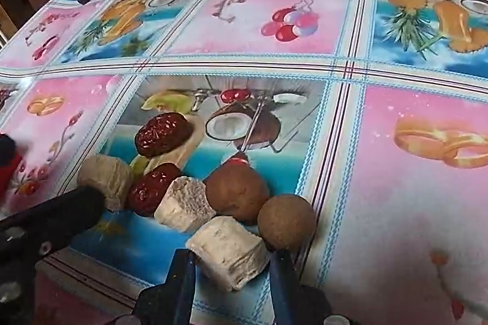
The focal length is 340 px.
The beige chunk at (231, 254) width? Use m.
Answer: About 0.026 m
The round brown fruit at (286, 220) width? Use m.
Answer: About 0.022 m
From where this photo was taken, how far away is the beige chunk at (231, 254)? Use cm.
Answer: About 11.6 cm
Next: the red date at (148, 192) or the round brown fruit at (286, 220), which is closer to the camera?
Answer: The round brown fruit
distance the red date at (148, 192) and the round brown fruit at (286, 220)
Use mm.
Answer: About 65 mm
